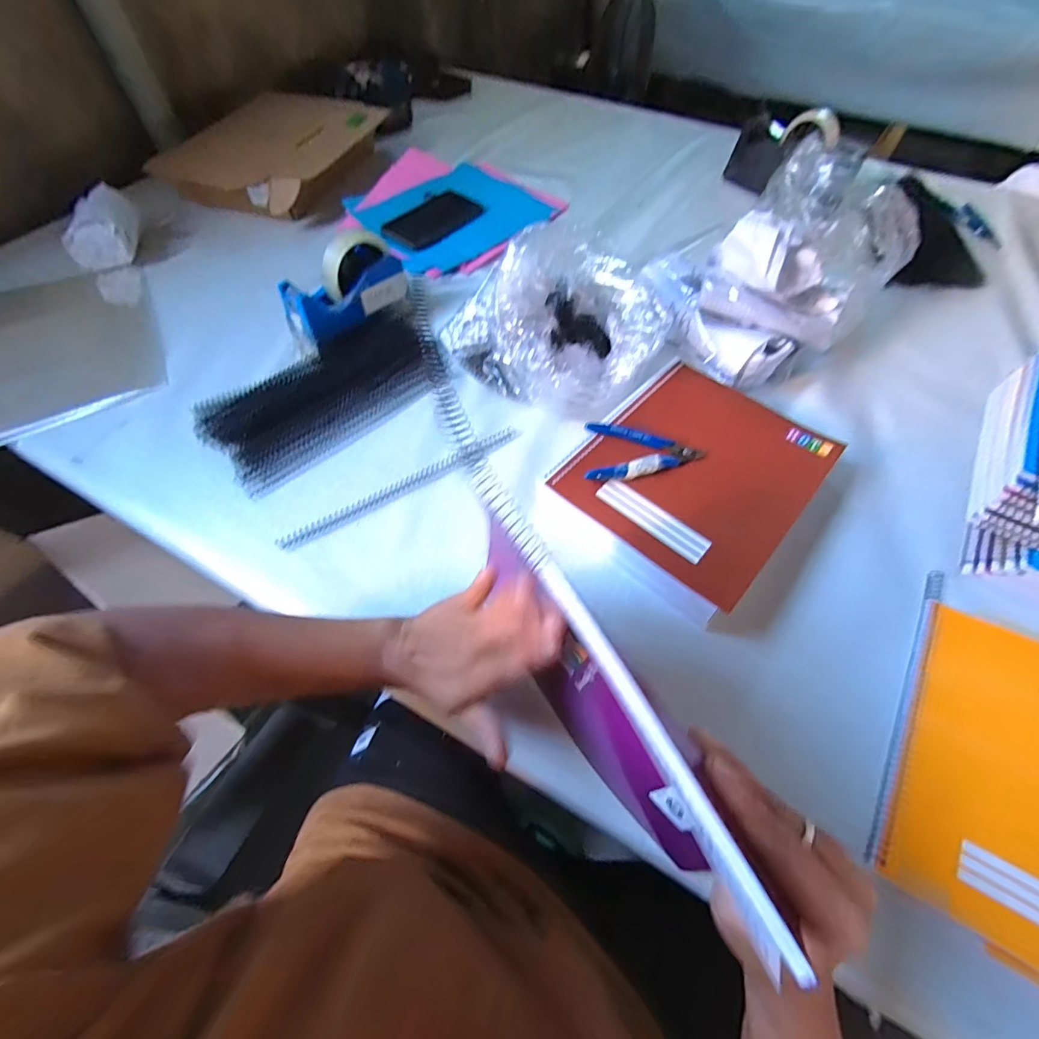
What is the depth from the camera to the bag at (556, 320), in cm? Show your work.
Opposite edges: (491, 268), (634, 379)
Real span parallel to the image plane ≈ 20.6 cm
Apparent span = √((634 - 491)² + (379 - 268)²) = 181 px
Focal length ≈ 470 px
Distance = focal length × real span / apparent span = 470 × 20.6 / 181 = 53.5 cm
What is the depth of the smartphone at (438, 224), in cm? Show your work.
Opposite edges: (395, 243), (470, 198)
Real span parallel to the image plane ≈ 14.3 cm
Apparent span = √((470 - 395)² + (243 - 198)²) = 87 px
Distance = focal length × real span / apparent span = 470 × 14.3 / 87 = 77.3 cm
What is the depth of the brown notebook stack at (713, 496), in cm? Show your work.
Opposite edges: (576, 449), (769, 561)
Real span parallel to the image plane ≈ 23.1 cm
Apparent span = √((769 - 576)² + (561 - 449)²) = 223 px
Distance = focal length × real span / apparent span = 470 × 23.1 / 223 = 48.7 cm
